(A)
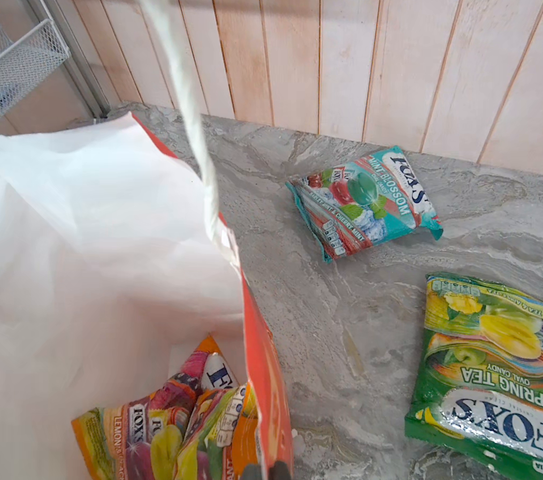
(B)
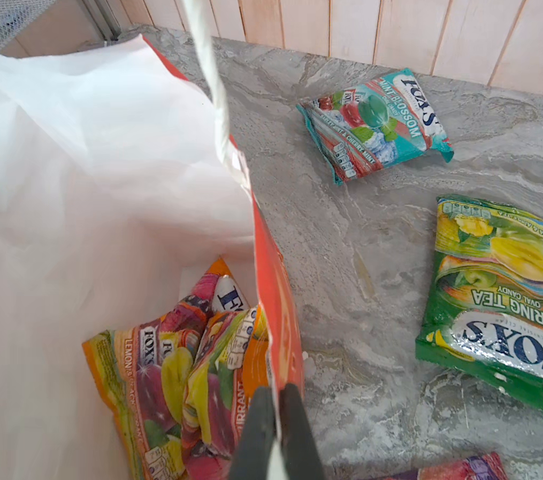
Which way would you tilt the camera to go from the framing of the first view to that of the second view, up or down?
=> down
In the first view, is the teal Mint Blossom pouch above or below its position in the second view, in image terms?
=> below
